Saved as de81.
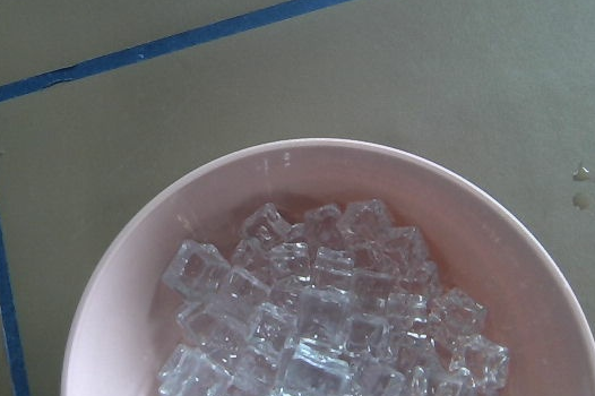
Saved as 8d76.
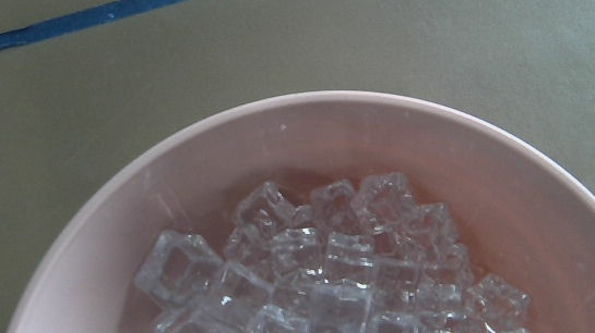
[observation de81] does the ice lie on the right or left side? left
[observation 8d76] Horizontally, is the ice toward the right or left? left
